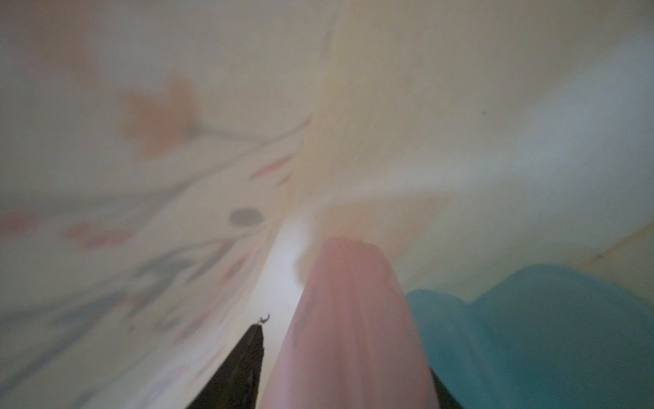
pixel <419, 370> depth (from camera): 7.0 centimeters.
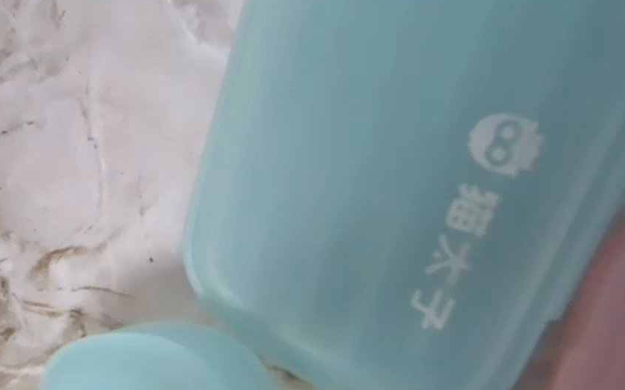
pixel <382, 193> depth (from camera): 10.4 centimeters.
